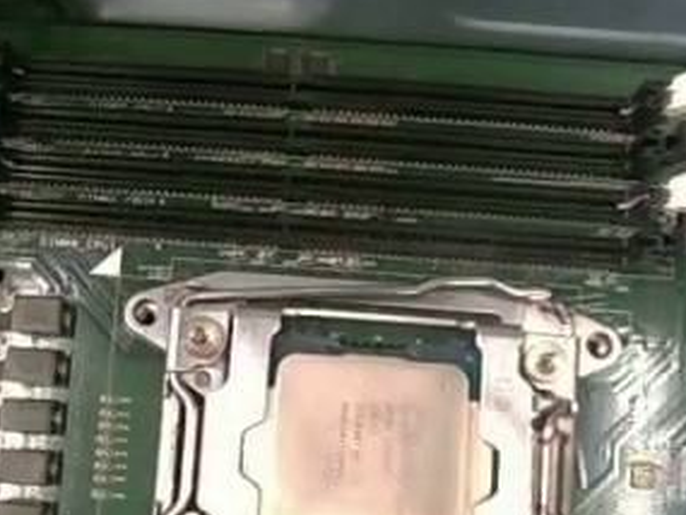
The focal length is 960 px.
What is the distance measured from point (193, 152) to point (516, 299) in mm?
74

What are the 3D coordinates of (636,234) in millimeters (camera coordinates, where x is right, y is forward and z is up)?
(59, 199, 4)

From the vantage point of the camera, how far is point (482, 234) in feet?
0.66

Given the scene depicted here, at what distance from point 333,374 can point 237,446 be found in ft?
0.08

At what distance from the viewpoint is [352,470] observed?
0.607 feet

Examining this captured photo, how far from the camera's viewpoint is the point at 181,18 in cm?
20.9

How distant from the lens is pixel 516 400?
19.2cm

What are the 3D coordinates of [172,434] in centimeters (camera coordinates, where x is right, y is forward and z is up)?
(-3.4, 18.7, -3.5)

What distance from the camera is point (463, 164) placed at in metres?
0.21

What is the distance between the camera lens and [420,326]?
20.0 centimetres

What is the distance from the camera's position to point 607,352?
0.666 feet

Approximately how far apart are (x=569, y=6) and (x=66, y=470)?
13.8cm

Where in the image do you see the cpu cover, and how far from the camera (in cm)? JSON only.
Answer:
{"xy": [196, 482], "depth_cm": 18.5}

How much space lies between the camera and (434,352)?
19.6 centimetres

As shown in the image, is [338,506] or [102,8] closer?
[338,506]

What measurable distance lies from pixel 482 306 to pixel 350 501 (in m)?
0.05
